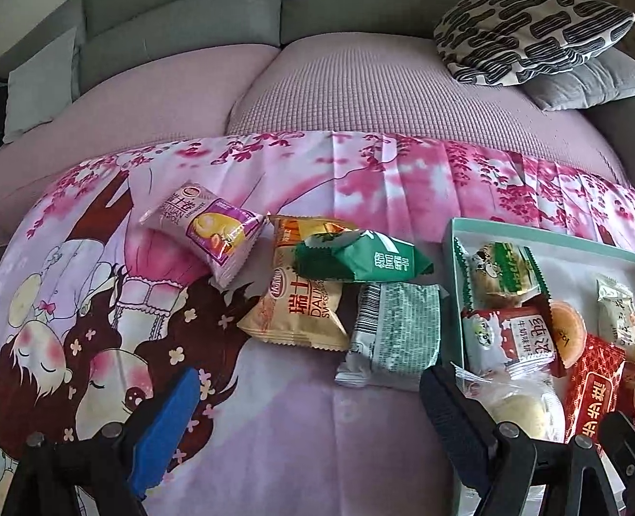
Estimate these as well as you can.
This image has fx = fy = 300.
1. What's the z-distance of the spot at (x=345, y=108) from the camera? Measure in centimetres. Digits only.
36.4
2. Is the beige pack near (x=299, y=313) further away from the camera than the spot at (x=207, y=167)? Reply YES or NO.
NO
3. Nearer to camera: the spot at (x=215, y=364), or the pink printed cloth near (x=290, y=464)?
pink printed cloth near (x=290, y=464)
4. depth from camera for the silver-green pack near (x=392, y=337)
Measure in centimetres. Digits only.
15.9
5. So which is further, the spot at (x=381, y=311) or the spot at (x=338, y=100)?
spot at (x=338, y=100)
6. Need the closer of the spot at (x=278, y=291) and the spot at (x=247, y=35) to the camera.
spot at (x=278, y=291)
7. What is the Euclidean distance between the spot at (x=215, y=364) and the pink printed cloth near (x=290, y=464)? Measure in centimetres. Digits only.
8.1
